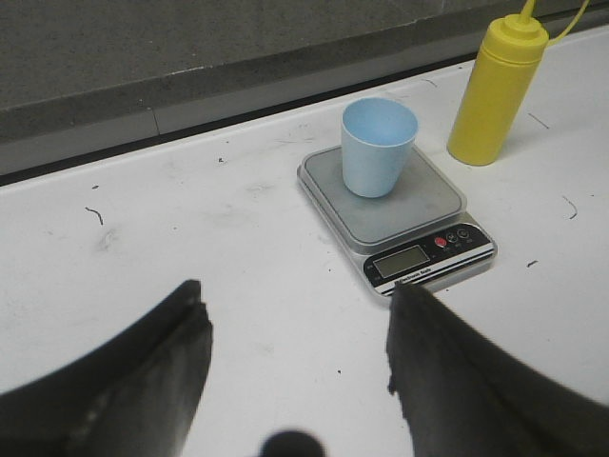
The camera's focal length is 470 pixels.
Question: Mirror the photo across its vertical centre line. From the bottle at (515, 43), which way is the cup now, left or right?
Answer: right

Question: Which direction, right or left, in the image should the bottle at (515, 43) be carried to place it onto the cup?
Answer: left

